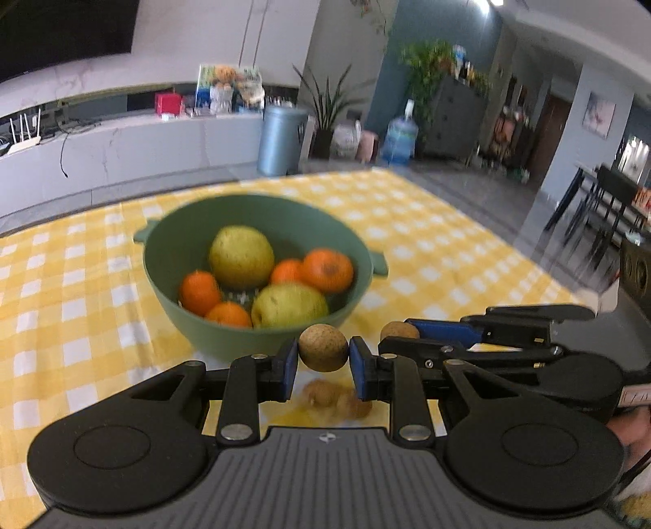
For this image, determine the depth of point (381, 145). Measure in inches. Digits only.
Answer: 101.9
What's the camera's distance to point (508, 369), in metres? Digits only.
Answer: 0.126
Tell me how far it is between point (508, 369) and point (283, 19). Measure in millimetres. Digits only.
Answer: 2177
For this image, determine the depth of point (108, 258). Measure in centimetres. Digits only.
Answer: 30.1
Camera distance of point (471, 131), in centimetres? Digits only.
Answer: 309.6
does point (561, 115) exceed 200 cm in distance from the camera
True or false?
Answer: true
